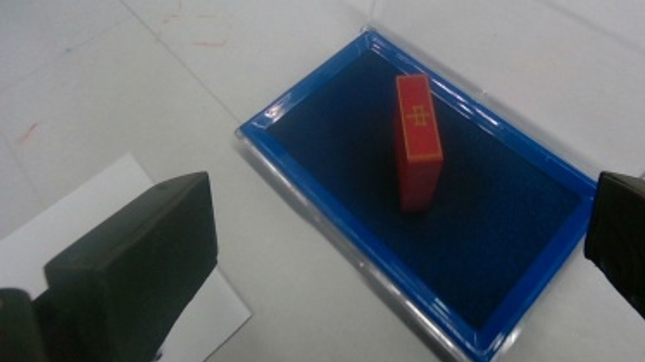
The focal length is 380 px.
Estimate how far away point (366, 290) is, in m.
0.15
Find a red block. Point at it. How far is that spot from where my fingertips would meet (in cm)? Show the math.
Where the fingertips would meet: at (394, 190), depth ~ 11.2 cm
Red block: at (418, 140), depth ~ 11.0 cm
Forward = object depth - fingertip depth = 11.0 - 11.2 = -0.2 cm
Right of the fingertips ~ 0.7 cm
Down from the fingertips ~ -1.5 cm
Straight-line distance = sqrt(forward**2 + right**2 + down**2) = sqrt((-0.2)**2 + 0.7**2 + (-1.5)**2) = 1.7 cm
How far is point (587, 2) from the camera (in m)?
0.21
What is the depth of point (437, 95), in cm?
16.8
